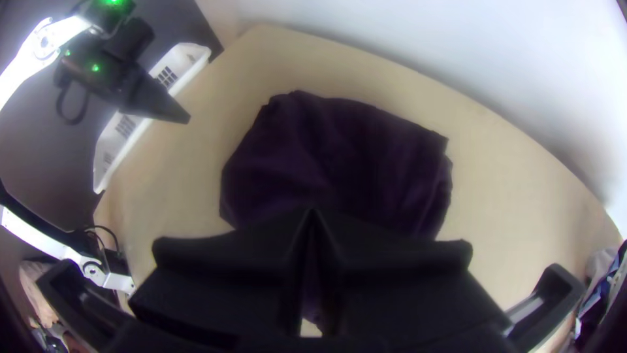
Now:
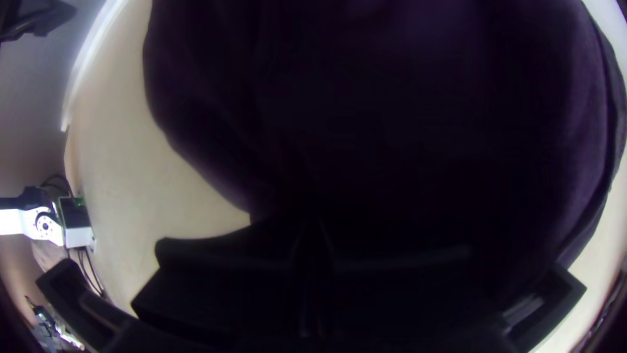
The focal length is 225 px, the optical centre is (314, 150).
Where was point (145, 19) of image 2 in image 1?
[195, 135]
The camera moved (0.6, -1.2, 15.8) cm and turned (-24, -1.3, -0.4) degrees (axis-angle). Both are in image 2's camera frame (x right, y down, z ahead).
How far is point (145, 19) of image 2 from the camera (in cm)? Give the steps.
In image 1: (195, 135)
Lens distortion: too large to triangulate
Depth ≈ 20.3 cm
